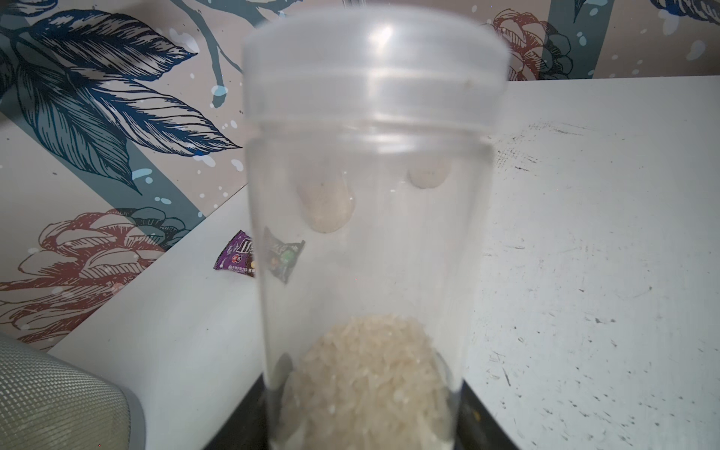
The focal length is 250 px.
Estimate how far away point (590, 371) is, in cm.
18.5
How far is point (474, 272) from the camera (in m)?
0.255
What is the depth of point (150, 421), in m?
0.247
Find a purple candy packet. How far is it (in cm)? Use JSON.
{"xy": [236, 257], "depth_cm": 34.7}
